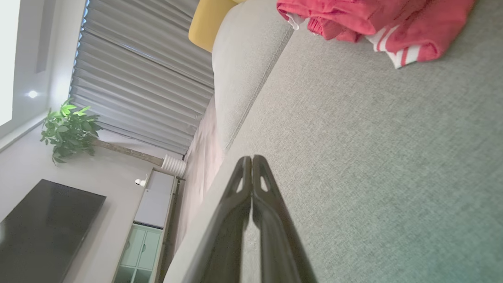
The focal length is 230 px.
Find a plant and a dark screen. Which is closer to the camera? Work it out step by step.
Plant: at (66, 131), depth ≈ 288.6 cm
Dark screen: at (32, 232), depth ≈ 198.7 cm
Compare the depths: 198.7 < 288.6
Closer to the camera: dark screen
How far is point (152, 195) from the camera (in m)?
2.735
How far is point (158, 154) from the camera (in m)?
3.894
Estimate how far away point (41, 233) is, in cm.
201.5
